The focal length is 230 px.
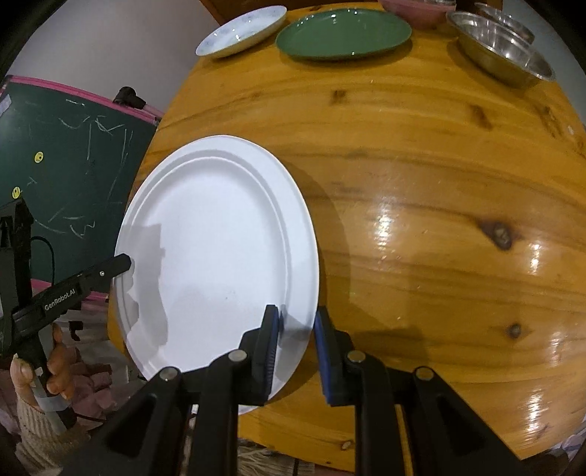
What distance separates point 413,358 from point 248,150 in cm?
18.3

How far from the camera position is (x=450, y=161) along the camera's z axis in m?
0.138

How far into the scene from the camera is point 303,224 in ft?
0.421

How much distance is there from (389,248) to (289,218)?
0.226 ft

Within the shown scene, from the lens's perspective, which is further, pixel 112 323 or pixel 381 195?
pixel 112 323

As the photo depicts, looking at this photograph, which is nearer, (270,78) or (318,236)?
(318,236)

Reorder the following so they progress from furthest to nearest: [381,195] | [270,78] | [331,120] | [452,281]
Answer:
[270,78] > [331,120] > [381,195] > [452,281]

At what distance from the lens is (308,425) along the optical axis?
12.7 cm

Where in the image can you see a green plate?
(343, 34)

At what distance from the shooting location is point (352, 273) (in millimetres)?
146

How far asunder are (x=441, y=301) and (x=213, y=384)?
0.451ft

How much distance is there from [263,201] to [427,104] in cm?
17.1

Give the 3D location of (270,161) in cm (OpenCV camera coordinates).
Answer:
(-1.5, -5.1, 14.4)

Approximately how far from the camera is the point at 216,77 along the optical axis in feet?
0.899

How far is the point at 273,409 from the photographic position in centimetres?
13.9

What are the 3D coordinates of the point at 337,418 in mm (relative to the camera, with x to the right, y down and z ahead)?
(32, 127, 123)

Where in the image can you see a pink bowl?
[413, 8]

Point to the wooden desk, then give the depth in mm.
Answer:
(425, 182), 142 mm

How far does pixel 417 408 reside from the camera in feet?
0.161

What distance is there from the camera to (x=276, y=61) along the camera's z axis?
23.5cm
